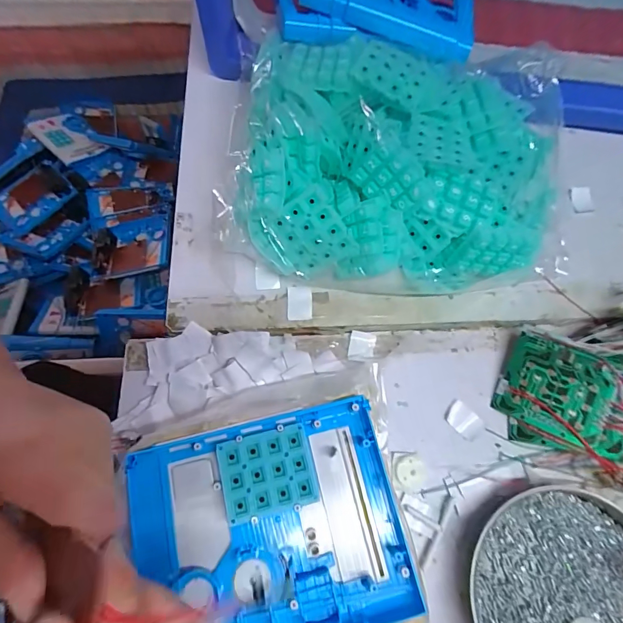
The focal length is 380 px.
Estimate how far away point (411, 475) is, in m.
0.284
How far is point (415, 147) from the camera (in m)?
0.290
